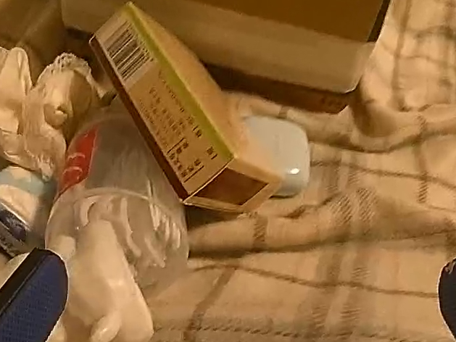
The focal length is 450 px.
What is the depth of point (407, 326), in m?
0.15
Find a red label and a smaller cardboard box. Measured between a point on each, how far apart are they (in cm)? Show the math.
Red label: at (80, 151), depth ≈ 19.1 cm
Smaller cardboard box: at (193, 128), depth ≈ 18.3 cm
Offset in the image plane ≈ 5.4 cm
Depth offset = 19.1 - 18.3 = 0.8 cm
Total distance = √(offset in the image plane² + depth offset²) = √(5.4² + 0.8²) = 5.5 cm
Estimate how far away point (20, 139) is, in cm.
19.6
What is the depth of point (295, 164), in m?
0.26
